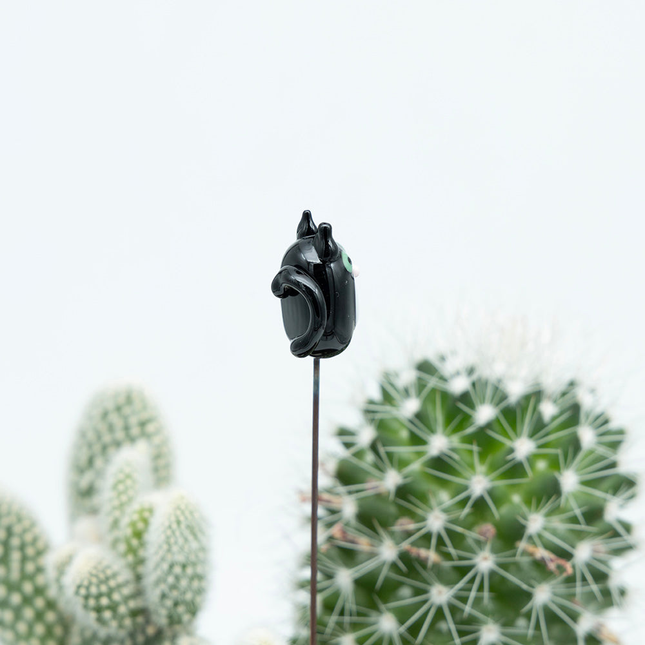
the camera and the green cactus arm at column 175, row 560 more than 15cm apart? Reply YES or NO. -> YES
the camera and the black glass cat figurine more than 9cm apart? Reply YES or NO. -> YES
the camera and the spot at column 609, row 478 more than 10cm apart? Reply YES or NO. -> YES
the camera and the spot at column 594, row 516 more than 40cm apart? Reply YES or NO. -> NO
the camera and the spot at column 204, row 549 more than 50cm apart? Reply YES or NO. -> NO
